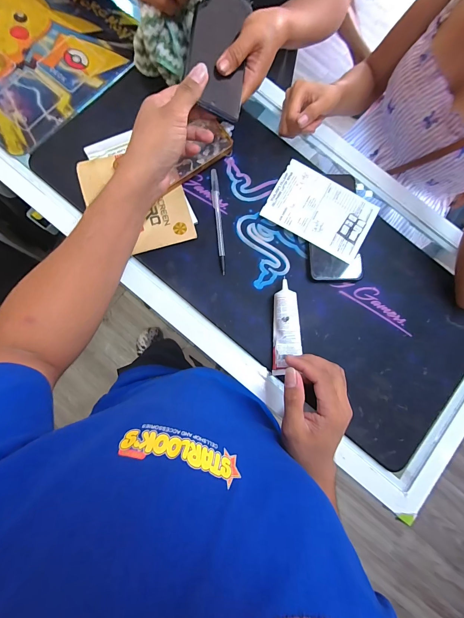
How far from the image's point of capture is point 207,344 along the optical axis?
0.394 meters

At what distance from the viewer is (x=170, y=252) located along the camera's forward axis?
409 millimetres

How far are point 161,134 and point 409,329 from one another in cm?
41.4

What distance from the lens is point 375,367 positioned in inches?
15.56

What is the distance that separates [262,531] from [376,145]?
2.087 ft

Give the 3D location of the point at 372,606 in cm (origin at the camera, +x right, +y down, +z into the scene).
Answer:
(10.4, 22.0, 20.1)

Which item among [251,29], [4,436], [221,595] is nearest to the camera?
[221,595]

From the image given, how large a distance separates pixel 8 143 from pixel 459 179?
698 mm

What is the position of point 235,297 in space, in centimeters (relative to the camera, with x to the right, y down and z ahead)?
(0.5, -1.6, 40.6)

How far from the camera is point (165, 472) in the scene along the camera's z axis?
18.6 centimetres

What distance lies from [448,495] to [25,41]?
2.100 m

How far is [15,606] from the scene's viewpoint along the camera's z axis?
118 mm

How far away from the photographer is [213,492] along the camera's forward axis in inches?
7.40

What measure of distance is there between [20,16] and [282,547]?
0.765m

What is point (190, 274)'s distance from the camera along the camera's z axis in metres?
0.406

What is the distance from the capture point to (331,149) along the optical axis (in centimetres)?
44.3

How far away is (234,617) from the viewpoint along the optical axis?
5.48 inches

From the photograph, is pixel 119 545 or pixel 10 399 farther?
pixel 10 399

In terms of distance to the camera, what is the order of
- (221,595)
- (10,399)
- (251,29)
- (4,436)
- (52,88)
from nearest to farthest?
(221,595)
(4,436)
(10,399)
(251,29)
(52,88)

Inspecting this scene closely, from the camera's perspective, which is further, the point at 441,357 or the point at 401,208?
the point at 401,208

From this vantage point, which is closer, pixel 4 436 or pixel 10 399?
pixel 4 436

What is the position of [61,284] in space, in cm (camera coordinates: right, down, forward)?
(-18.0, -2.6, 30.3)

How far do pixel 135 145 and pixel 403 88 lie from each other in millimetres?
430
